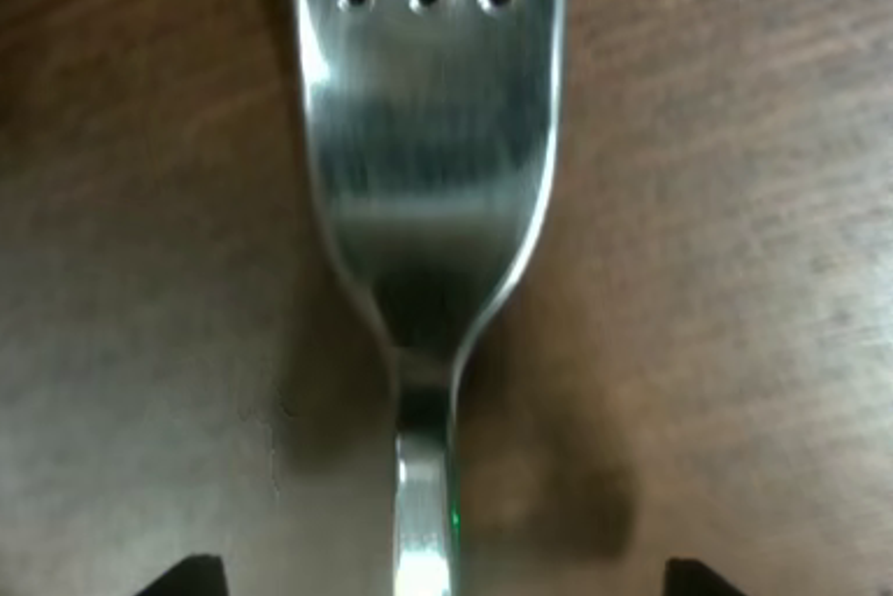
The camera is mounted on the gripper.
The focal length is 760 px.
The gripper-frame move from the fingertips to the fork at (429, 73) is 0.0 centimetres left, 6.2 centimetres up and 0.8 centimetres forward.
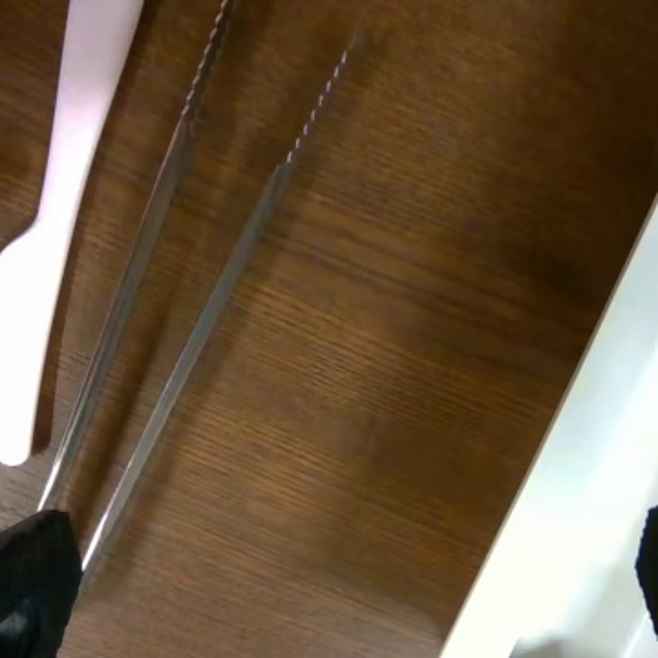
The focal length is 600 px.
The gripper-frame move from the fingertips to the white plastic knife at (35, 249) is 10.8 centimetres left, 1.1 centimetres up and 11.5 centimetres forward.
